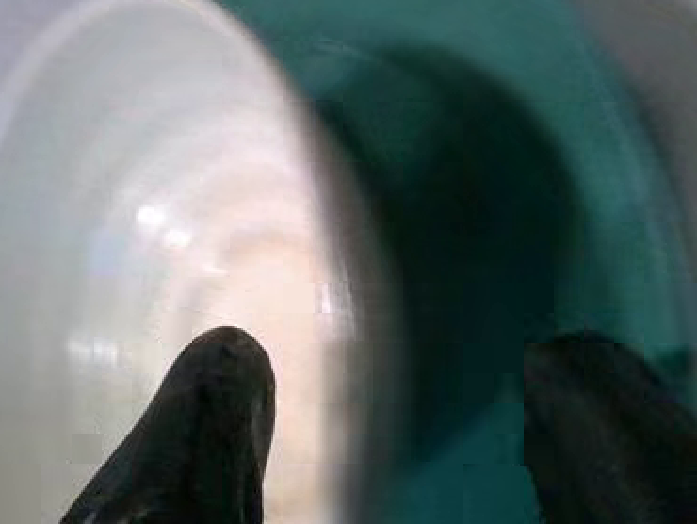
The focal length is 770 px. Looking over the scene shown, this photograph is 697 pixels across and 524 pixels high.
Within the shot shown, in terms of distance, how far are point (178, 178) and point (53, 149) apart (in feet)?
0.097

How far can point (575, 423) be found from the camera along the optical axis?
79mm

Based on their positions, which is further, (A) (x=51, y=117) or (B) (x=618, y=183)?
(A) (x=51, y=117)

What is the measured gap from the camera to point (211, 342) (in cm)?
9.4

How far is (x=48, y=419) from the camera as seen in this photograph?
0.611 ft

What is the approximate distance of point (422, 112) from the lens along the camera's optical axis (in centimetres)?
15.8

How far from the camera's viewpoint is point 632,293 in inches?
4.78

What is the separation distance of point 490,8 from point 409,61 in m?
0.022

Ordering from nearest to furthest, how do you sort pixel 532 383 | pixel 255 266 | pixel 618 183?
pixel 532 383 < pixel 618 183 < pixel 255 266

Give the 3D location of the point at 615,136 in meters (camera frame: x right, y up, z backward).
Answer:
(0.044, 0.021, -0.129)

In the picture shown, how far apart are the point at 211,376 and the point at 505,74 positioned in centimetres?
8.7

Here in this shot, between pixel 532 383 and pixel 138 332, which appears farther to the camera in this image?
pixel 138 332

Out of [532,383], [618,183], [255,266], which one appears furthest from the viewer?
[255,266]

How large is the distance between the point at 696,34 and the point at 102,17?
109mm

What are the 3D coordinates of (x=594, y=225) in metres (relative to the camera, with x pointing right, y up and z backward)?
(0.040, 0.006, -0.127)

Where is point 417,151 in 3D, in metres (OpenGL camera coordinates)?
(0.014, 0.023, -0.159)

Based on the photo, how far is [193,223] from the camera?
7.19 inches

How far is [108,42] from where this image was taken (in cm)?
15.7

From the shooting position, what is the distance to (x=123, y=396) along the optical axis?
0.625ft

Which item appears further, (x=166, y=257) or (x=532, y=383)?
(x=166, y=257)

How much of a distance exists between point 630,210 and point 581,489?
0.063 metres

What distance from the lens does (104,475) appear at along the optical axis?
0.235ft
